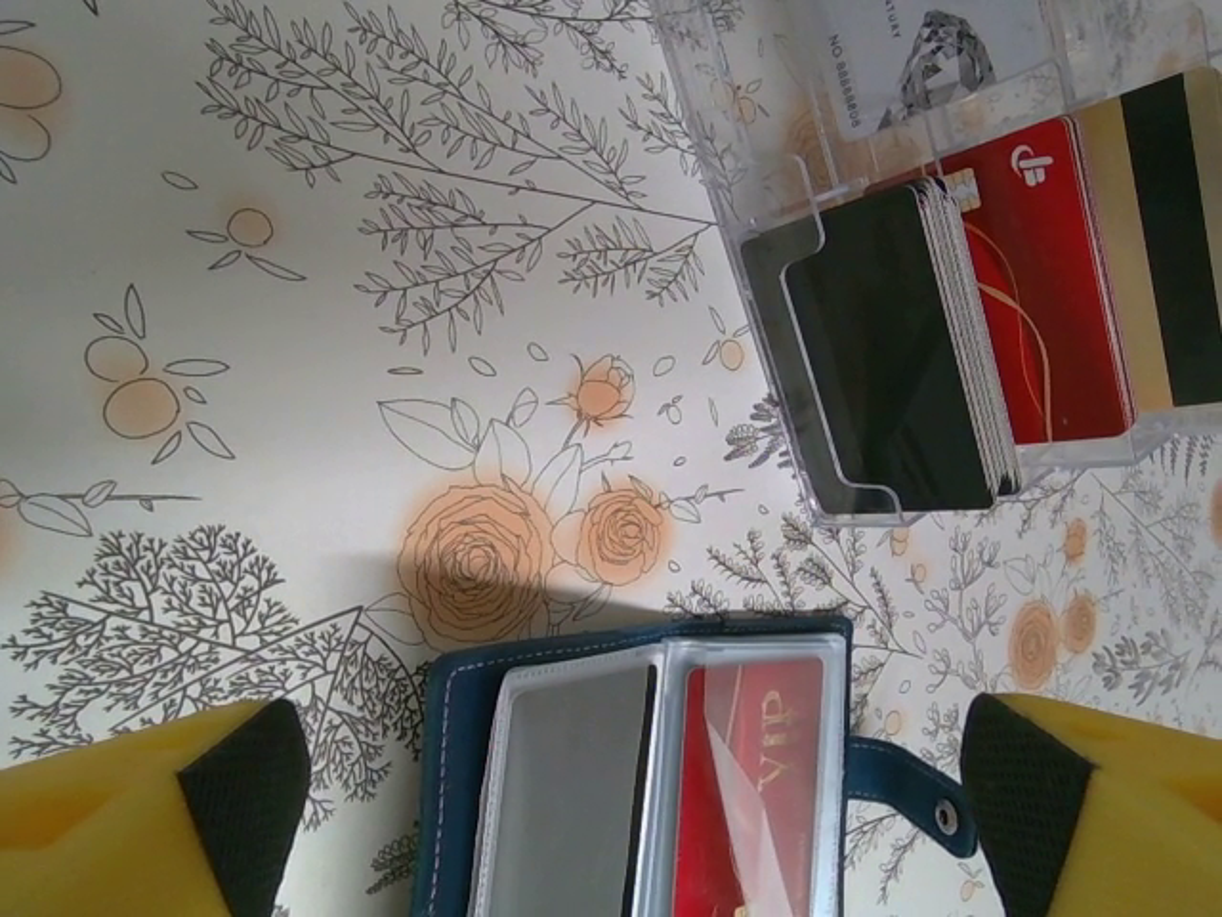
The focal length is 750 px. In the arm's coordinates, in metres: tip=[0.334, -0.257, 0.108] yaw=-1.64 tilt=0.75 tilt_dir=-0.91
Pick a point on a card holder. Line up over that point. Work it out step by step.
Card holder: pixel (464, 679)
Going straight down, the gripper lands at: (399, 622)
Offset right in the picture ≈ 0.005 m
Offset up in the picture ≈ -0.009 m
Picture right, in the arm's axes = (cos(yaw), sin(yaw)) = (cos(-1.64), sin(-1.64)) = (-0.069, -0.998)
Picture up, in the arm's axes = (-sin(yaw), cos(yaw)) = (0.998, -0.069)
Move = offset right × picture right + offset up × picture up = 0.005 × (-0.069, -0.998) + (-0.009) × (0.998, -0.069) = (-0.009, -0.004) m
Goal = tip + move = (0.334, -0.257) + (-0.009, -0.004) = (0.325, -0.261) m
Length of the move = √((-0.009)² + (-0.004)²) = 0.010 m
Lined up to begin with (within 0.02 m)? 0.010 < 0.02, so yes
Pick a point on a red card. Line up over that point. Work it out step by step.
Red card: pixel (1028, 228)
Going straight down, the gripper lands at: (399, 622)
Offset right in the picture ≈ 0.145 m
Offset up in the picture ≈ 0.095 m
Picture right, in the arm's axes = (cos(yaw), sin(yaw)) = (cos(-1.64), sin(-1.64)) = (-0.069, -0.998)
Picture up, in the arm's axes = (-sin(yaw), cos(yaw)) = (0.998, -0.069)
Move = offset right × picture right + offset up × picture up = 0.145 × (-0.069, -0.998) + 0.095 × (0.998, -0.069) = (0.085, -0.151) m
Goal = tip + move = (0.334, -0.257) + (0.085, -0.151) = (0.419, -0.408) m
Length of the move = √(0.085² + (-0.151)²) = 0.173 m
Lined up to begin with (within 0.02 m)? 0.173 ≥ 0.02, so no
